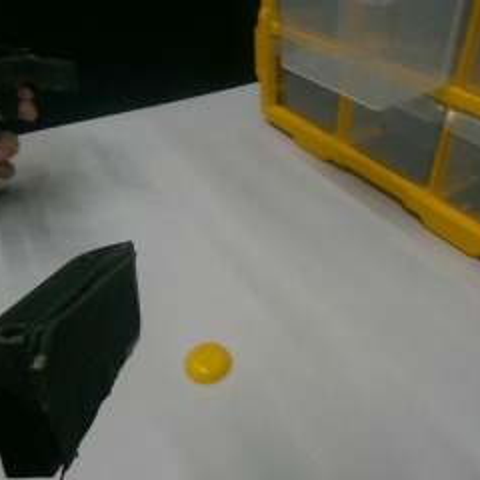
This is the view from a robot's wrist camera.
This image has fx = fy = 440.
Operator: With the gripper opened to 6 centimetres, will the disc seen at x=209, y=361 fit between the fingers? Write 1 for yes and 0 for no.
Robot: 1
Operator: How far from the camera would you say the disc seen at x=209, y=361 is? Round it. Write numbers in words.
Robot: twenty-seven centimetres
